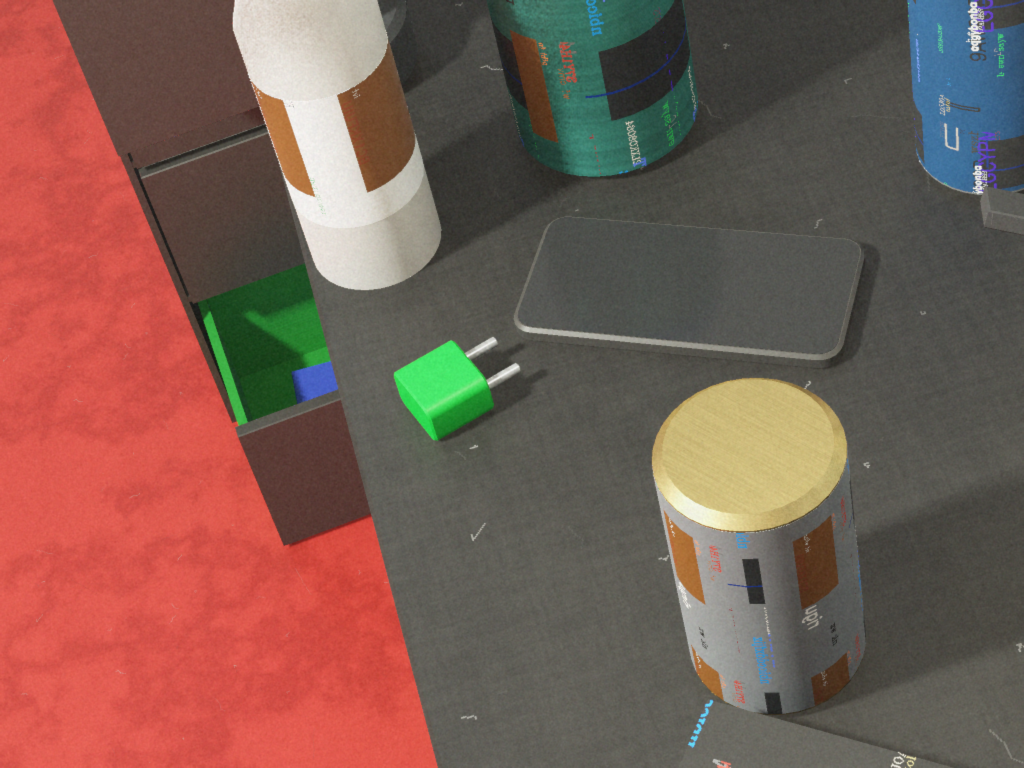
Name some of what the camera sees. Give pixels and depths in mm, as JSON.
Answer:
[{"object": "charger", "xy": [449, 387], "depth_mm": 945}]

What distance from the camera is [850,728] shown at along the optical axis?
83.2cm

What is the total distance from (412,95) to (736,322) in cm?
23.0

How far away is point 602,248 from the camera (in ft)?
3.277

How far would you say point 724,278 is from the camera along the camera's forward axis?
0.975 meters

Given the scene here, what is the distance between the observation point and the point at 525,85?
39.62 inches

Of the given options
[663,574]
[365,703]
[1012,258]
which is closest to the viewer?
[663,574]

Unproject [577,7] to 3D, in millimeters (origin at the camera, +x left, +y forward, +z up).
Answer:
(-27, 956, 158)

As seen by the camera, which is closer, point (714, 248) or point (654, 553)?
point (654, 553)

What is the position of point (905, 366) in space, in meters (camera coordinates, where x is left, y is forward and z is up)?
(-0.162, 0.937, 0.007)

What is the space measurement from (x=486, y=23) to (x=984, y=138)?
0.277 metres

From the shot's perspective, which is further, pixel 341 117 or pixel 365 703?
pixel 365 703

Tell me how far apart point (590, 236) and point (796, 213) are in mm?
91

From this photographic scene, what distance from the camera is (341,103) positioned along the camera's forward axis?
3.072 feet

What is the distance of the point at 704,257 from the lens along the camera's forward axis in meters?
0.985

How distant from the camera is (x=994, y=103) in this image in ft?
3.098

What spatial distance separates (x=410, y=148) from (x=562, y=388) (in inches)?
4.88

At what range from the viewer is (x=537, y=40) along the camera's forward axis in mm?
976
